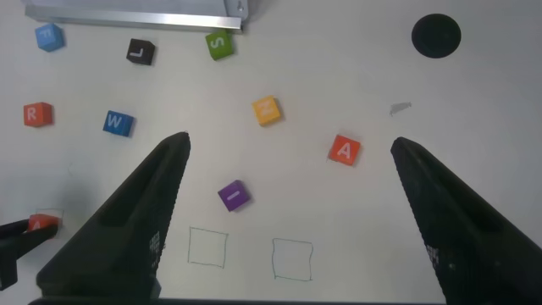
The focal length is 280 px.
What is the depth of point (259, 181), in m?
0.357
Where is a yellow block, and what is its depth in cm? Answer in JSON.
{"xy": [266, 108], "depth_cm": 34.8}
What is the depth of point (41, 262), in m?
0.380
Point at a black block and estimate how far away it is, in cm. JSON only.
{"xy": [140, 55], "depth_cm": 37.4}
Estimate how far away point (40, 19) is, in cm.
40.6
